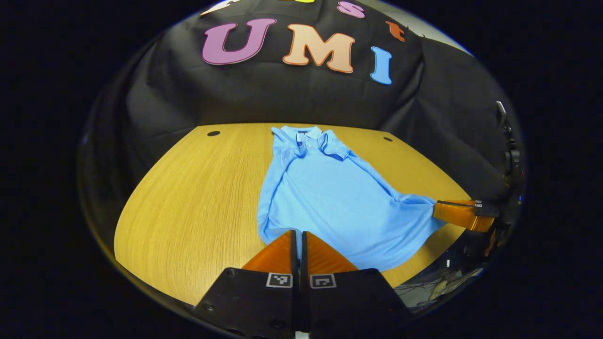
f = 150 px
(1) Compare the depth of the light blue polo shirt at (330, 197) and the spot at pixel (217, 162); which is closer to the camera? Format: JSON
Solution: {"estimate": "light blue polo shirt at (330, 197)"}
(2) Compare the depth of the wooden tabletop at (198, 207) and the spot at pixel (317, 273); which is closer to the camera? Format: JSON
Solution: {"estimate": "spot at pixel (317, 273)"}
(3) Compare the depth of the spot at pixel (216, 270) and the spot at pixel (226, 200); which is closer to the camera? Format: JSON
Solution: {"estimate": "spot at pixel (216, 270)"}
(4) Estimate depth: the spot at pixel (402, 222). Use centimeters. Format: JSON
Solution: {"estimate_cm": 22}
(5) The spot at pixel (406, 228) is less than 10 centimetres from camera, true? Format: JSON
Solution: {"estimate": false}
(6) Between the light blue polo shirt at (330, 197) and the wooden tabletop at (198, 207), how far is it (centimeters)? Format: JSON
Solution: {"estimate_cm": 25}
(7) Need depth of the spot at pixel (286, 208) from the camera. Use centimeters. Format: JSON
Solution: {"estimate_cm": 25}
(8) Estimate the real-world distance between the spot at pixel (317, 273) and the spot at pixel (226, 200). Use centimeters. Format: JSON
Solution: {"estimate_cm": 23}
